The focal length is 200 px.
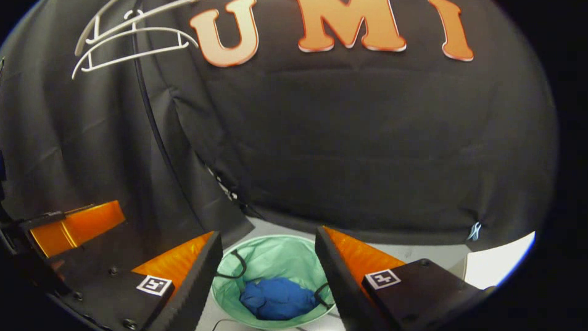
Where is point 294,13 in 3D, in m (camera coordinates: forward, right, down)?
(0.470, 0.029, -0.562)

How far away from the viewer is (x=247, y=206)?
1274mm

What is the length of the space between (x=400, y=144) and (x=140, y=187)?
3.910ft

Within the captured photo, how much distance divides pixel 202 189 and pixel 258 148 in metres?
0.450

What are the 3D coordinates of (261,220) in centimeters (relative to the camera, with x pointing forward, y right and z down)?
(129.3, -21.2, 43.2)

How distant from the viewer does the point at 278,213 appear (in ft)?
4.005

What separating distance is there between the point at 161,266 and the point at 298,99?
2.316ft

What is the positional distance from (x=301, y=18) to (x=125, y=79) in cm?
82.6

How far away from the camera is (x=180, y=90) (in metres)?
0.810

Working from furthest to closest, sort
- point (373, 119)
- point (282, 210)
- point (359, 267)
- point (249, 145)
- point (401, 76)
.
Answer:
point (282, 210) > point (249, 145) > point (373, 119) > point (401, 76) > point (359, 267)

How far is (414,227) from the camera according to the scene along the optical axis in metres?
0.959

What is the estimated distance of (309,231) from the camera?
3.875 ft

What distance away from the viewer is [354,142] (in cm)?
73.8

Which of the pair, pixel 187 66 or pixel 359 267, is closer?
pixel 359 267

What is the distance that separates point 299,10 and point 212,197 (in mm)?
1132

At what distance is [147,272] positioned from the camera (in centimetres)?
7.3

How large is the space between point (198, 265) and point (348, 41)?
0.679 meters

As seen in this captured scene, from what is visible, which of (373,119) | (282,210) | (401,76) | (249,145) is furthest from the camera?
(282,210)

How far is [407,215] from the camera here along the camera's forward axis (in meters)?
0.905

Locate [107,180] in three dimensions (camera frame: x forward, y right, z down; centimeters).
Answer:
(61.9, -86.6, 10.6)

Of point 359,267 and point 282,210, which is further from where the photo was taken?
point 282,210

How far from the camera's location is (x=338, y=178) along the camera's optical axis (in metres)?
0.882
